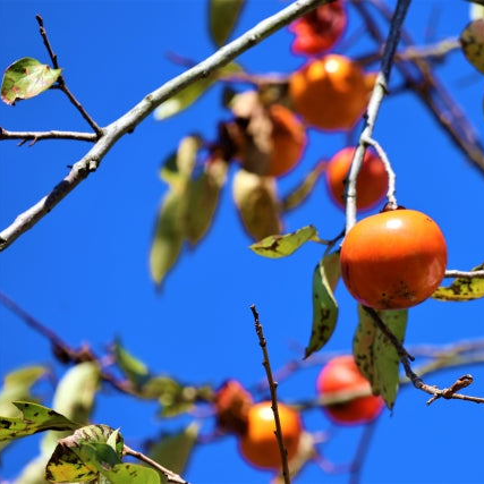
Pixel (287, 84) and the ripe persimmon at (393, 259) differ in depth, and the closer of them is the ripe persimmon at (393, 259).
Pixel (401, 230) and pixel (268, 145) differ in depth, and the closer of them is pixel (401, 230).
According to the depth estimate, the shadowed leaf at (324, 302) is 959mm from the camera.
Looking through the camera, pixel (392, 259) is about 876mm away.
